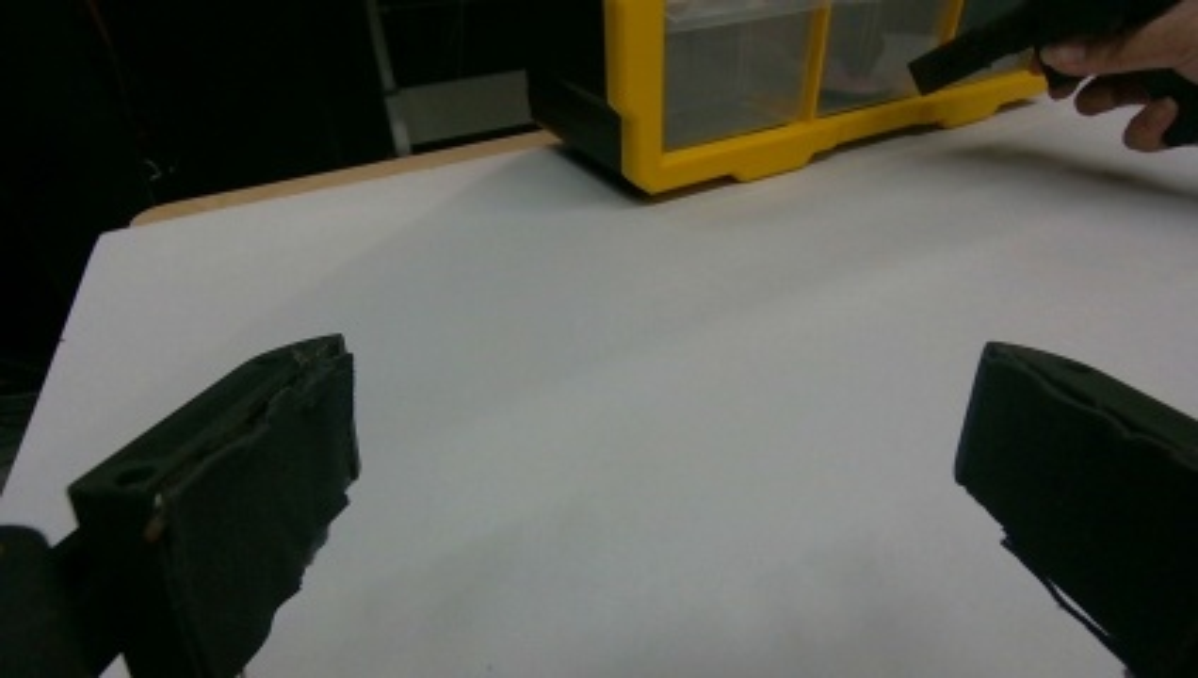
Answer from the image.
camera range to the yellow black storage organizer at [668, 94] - 337 mm.
